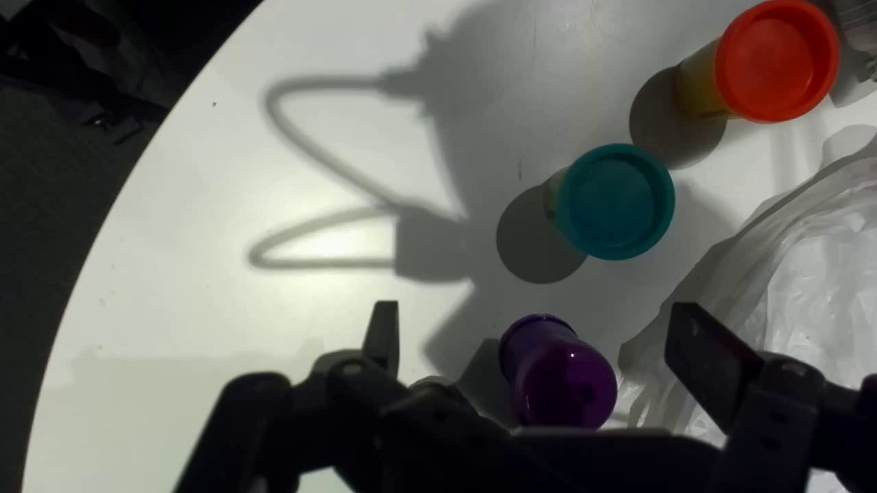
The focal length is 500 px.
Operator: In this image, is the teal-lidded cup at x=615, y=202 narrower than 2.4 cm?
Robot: No.
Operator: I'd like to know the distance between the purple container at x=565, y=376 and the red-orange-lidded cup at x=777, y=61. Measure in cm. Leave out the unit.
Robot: 16.6
